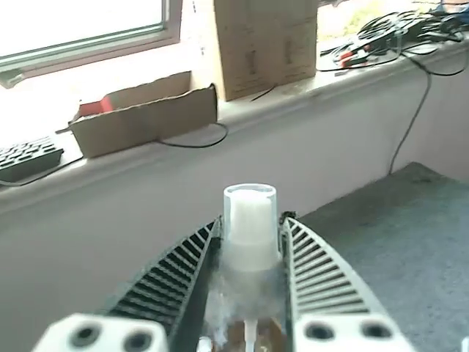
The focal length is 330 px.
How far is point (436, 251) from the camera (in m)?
0.55
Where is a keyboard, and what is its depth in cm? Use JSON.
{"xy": [26, 155], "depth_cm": 42.8}
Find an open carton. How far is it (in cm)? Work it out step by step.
Location: (147, 121)
Edge pixels: (74, 134), (215, 93)
Span in pixels = √((215 − 74)² + (134 − 93)²) = 147 px
Physical span ≈ 18.3 cm
Depth = focal length × physical span / span in pixels = 330 × 18.3 / 147 = 41.1 cm
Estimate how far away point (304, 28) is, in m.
0.56
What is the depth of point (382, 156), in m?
0.73
